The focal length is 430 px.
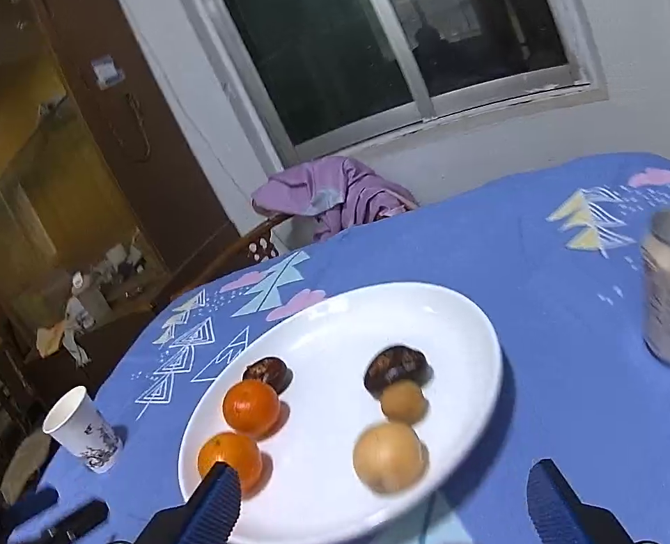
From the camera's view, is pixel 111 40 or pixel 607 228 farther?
pixel 111 40

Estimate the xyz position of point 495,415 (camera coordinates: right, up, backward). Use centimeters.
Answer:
(10.3, -9.1, -25.2)

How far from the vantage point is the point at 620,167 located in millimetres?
450

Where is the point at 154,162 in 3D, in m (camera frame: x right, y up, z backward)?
(-0.599, 0.381, -1.316)

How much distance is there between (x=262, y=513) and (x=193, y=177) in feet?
4.636

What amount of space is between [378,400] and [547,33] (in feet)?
4.494

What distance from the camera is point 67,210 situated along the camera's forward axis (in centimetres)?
144.5

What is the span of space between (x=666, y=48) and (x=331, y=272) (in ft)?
4.190

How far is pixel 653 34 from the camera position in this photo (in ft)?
2.924

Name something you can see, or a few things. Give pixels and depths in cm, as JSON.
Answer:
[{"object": "white plate", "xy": [453, 323], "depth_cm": 31.7}]

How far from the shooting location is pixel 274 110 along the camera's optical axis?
152.7 centimetres

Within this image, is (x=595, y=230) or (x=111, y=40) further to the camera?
(x=111, y=40)

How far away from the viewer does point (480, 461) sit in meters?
0.227

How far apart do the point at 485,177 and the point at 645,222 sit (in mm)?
1016

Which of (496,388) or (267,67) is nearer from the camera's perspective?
(496,388)

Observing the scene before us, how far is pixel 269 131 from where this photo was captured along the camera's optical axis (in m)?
1.553

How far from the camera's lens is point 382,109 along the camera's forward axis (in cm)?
144.3

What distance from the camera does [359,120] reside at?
1.474 metres
